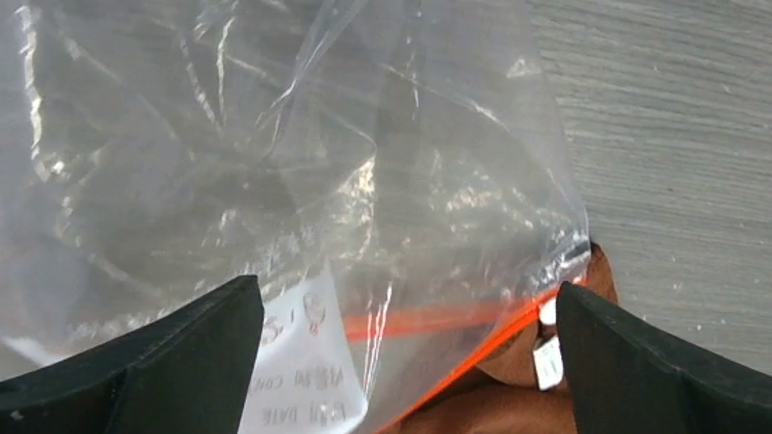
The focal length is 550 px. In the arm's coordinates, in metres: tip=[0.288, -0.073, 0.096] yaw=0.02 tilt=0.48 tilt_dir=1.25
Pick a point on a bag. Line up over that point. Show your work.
Bag: at (280, 84)
Going straight down, the gripper lands at: (375, 184)
Offset right in the picture ~ -0.034 m
Offset up in the picture ~ 0.041 m
Picture right, in the arm's axes = (cos(yaw), sin(yaw)) = (cos(0.02), sin(0.02)) = (1.000, 0.020)
Picture up, in the arm's axes = (-sin(yaw), cos(yaw)) = (-0.020, 1.000)
Move = offset right * picture right + offset up * picture up = -0.034 * (1.000, 0.020) + 0.041 * (-0.020, 1.000) = (-0.035, 0.040) m
New position = tip + move = (0.288, -0.073) + (-0.035, 0.040) = (0.253, -0.033) m
Length of the move = sqrt((-0.035)**2 + 0.040**2) = 0.053 m
Lined up before the move (within 0.02 m)? 0.053 >= 0.02, so no
